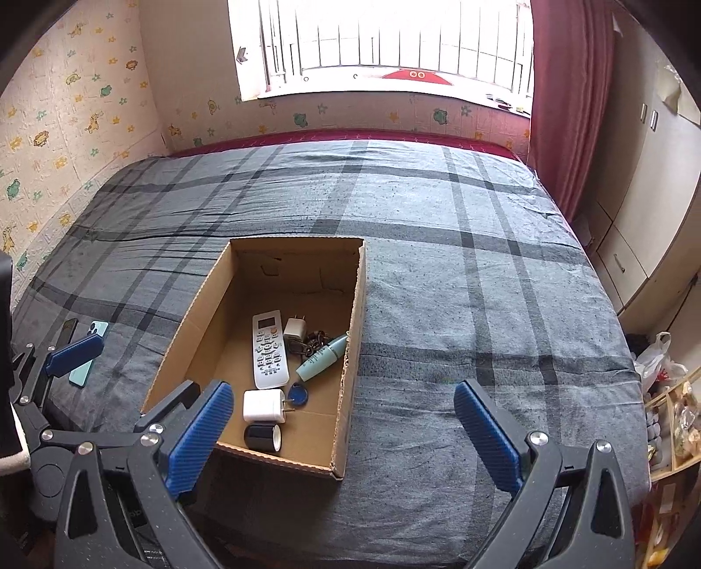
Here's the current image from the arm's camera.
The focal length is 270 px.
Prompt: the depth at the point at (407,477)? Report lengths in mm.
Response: 262 mm

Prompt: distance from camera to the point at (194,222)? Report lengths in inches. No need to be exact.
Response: 25 in

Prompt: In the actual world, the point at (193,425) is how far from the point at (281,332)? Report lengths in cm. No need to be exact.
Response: 31 cm

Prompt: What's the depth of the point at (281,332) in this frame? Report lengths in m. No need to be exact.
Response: 0.38 m

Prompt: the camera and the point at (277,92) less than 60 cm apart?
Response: nope

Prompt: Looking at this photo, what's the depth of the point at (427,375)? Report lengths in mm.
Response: 344 mm

